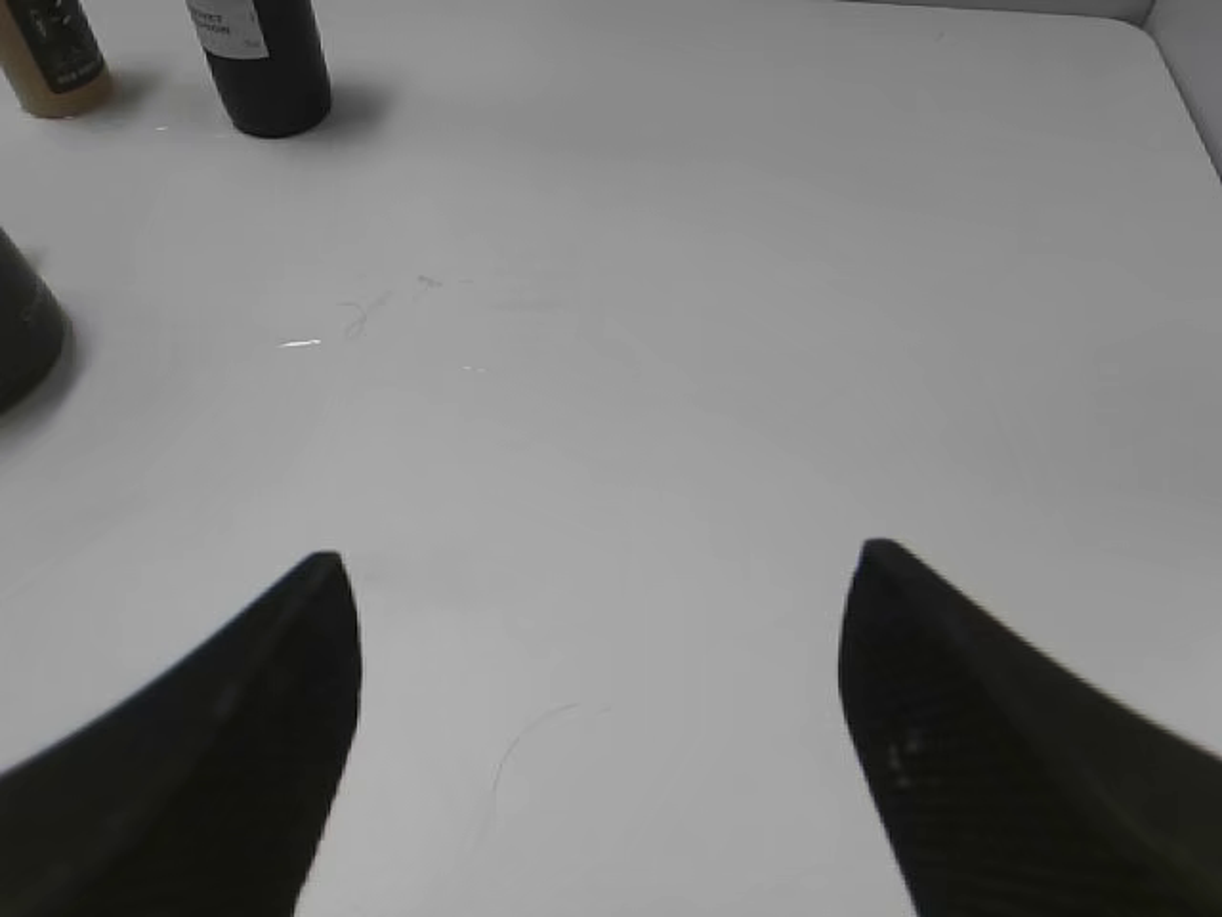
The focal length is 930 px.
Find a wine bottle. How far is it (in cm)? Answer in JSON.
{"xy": [262, 63], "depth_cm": 48.6}
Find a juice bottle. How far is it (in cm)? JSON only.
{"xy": [54, 58], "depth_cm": 50.8}
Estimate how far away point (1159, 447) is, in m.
0.393
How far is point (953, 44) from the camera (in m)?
0.584
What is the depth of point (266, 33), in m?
0.476
